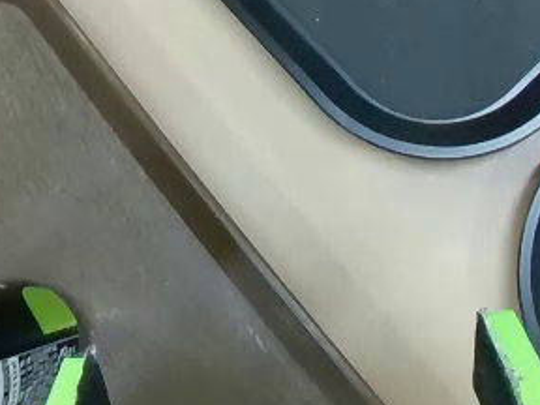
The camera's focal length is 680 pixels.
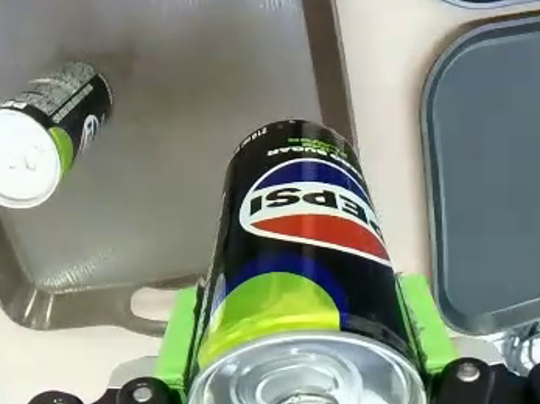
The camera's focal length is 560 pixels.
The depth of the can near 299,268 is 11.5cm.
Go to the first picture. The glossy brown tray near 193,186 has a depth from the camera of 23.7cm.
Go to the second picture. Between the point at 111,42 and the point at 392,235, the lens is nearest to the point at 111,42.
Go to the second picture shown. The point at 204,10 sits 34.0cm from the camera.
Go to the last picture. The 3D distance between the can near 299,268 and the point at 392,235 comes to 32.1cm.
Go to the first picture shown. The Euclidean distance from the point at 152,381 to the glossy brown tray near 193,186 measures 7.7cm.
